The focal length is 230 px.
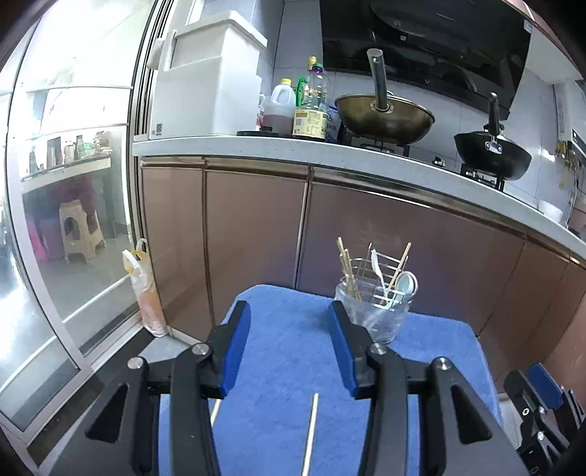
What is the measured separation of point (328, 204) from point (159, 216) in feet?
1.608

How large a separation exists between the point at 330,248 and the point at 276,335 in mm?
213

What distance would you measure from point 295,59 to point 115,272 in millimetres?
1246

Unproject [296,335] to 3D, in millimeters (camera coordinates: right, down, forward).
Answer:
(8, 183, 399)

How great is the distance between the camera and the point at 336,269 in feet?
1.620

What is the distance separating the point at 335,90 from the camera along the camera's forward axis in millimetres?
822

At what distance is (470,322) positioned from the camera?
43.6cm

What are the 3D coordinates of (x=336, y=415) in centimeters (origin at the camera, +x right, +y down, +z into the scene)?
(6.4, 25.4, 24.7)

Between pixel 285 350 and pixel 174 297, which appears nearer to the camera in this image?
pixel 285 350

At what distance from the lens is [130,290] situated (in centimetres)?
83.5

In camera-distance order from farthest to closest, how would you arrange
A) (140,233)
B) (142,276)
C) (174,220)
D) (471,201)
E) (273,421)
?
(140,233) > (142,276) > (174,220) > (471,201) > (273,421)

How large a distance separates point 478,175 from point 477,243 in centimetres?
37.3

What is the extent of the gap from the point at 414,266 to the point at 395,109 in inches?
15.52

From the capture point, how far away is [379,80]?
14.47 inches

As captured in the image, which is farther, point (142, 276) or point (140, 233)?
point (140, 233)

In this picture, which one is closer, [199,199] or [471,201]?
[471,201]

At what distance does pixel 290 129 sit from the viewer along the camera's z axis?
0.665 meters

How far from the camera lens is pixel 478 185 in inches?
12.98

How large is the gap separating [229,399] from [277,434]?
8.8 centimetres

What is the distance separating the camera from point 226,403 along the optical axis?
0.249 metres

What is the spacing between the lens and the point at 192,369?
6.2 cm

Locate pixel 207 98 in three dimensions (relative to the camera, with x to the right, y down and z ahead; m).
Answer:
(-0.198, -0.330, 0.430)

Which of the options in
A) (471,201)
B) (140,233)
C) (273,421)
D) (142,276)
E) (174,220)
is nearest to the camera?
(273,421)
